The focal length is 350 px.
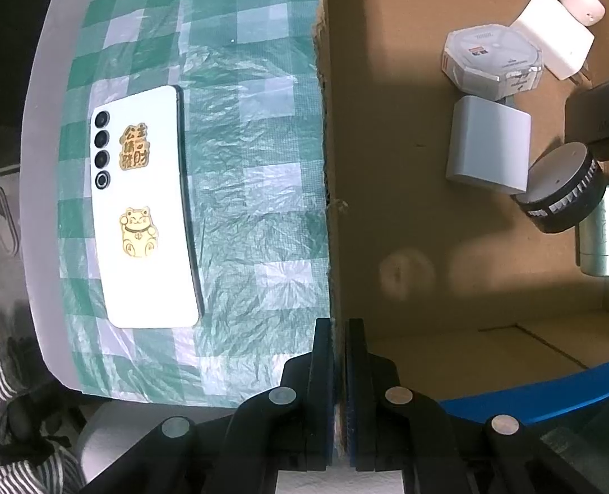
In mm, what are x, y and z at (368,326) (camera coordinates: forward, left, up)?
(206, -39, -49)

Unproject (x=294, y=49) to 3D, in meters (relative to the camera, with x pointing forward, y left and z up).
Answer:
(0.197, 0.009, 0.128)

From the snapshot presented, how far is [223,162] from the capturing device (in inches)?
8.10

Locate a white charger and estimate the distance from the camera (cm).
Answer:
(556, 37), 15.6 cm

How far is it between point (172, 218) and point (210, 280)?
0.046 meters

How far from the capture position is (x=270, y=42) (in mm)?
197

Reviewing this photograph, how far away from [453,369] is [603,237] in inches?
5.46

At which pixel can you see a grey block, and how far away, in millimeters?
(488, 149), 168 millimeters

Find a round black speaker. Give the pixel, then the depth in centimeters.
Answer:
(561, 192), 14.7 centimeters

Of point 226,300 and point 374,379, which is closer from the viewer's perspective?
point 374,379

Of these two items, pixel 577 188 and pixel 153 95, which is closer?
pixel 577 188

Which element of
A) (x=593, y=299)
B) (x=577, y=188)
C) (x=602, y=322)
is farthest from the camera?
(x=593, y=299)

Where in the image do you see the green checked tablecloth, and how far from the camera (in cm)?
(247,174), 20.6 cm

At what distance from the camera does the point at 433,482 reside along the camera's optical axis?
5.1 cm

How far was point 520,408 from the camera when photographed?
0.337 feet

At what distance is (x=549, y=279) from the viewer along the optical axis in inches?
7.73

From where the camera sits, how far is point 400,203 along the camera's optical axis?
200mm

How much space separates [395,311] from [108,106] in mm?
241

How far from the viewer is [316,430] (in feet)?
0.243

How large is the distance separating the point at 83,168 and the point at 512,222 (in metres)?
0.304

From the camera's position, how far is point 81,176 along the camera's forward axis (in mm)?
213

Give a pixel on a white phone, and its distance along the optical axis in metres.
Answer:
(146, 208), 0.207 metres

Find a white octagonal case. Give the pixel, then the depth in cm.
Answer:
(493,60), 15.6 cm
